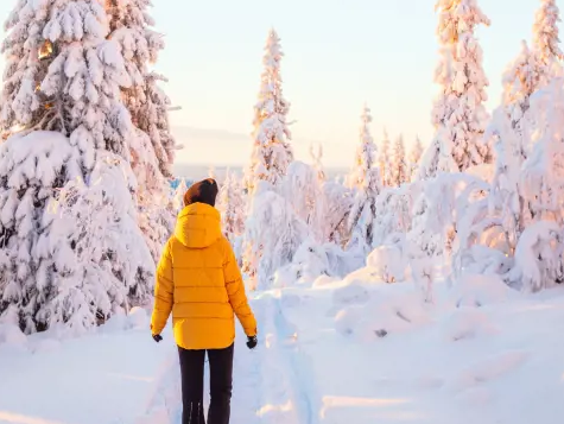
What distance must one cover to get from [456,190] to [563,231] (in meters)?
2.13

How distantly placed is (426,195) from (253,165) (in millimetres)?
17339

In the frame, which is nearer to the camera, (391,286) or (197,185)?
(197,185)

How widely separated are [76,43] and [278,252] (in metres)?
14.5

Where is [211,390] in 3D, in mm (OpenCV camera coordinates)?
(-630, 1551, 4799)

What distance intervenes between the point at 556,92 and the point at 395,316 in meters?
4.88

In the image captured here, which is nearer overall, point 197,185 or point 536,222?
point 197,185

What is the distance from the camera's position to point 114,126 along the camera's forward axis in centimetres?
1278

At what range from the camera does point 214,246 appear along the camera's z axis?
15.5 feet

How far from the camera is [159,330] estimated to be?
502cm

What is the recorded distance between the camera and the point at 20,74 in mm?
12118

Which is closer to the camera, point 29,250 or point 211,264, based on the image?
point 211,264

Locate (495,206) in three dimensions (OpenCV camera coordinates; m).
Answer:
(3.92, -0.15, 10.66)

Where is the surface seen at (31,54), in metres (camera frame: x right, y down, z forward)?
(-6.04, -3.79, 11.93)

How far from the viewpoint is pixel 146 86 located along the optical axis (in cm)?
1624

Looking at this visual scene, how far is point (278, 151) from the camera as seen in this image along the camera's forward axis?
27.4 meters

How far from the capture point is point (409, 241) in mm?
14122

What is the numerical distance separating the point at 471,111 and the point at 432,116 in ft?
4.49

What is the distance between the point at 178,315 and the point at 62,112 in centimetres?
935

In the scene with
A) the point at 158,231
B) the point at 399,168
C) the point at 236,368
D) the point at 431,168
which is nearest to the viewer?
the point at 236,368

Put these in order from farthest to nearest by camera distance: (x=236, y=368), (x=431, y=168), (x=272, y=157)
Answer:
(x=272, y=157)
(x=431, y=168)
(x=236, y=368)

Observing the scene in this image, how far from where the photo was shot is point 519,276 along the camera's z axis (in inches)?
384

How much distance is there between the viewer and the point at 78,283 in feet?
37.5
